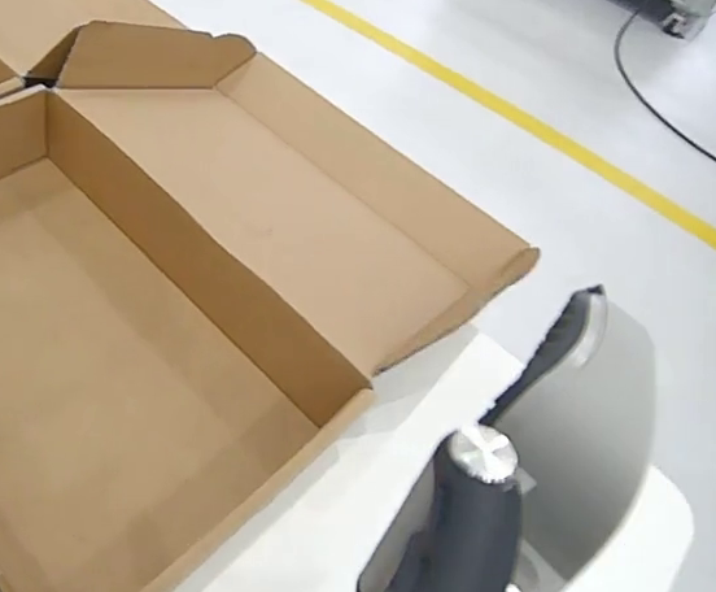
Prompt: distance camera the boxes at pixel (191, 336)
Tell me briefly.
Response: Looks like 16.5 in.

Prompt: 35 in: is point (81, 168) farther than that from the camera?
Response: no

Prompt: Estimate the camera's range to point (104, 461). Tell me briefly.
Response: Somewhere near 13.7 in.

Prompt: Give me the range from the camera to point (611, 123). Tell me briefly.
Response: Close to 86.7 in.

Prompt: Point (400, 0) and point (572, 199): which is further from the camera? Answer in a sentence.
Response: Point (400, 0) is farther.

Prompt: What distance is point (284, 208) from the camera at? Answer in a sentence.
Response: That's 18.9 in.

